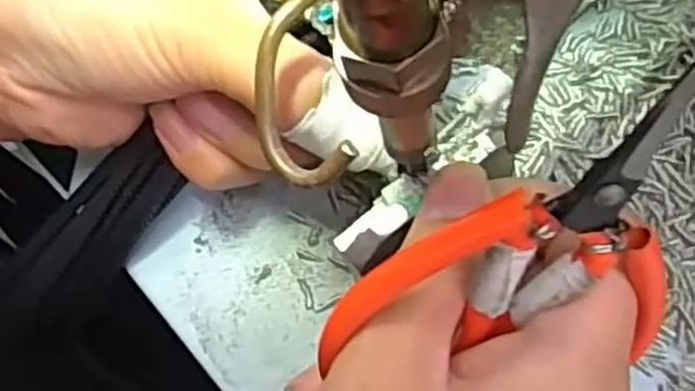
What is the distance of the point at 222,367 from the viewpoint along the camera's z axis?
21.4 cm

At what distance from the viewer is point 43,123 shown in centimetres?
19.2

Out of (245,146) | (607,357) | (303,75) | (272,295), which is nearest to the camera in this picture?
(607,357)

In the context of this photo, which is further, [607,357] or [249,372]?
[249,372]

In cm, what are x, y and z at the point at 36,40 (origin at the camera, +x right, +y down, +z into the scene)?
(-6.7, -3.3, 17.3)

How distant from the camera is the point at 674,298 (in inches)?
7.83

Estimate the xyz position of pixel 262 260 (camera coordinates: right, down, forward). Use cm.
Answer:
(-2.5, 1.9, 22.3)

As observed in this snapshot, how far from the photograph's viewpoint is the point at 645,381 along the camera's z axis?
0.637ft

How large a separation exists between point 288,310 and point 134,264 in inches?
1.93

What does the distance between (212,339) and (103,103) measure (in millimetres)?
71

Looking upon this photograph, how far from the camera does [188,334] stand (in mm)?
219

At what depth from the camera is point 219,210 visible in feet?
0.760

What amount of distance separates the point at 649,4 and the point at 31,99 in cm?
17.6

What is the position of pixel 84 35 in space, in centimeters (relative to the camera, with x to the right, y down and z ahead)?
(-5.6, -3.4, 17.0)

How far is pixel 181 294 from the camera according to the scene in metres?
0.224

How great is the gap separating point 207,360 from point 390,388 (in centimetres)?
9.0

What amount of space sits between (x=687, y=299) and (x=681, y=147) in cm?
4.4

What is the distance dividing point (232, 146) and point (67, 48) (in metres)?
0.044

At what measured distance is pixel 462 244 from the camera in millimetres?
133

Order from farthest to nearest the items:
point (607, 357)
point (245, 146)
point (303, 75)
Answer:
point (245, 146) > point (303, 75) > point (607, 357)

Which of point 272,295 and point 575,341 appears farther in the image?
point 272,295

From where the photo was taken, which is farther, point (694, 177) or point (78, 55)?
point (694, 177)

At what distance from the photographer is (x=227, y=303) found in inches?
8.66
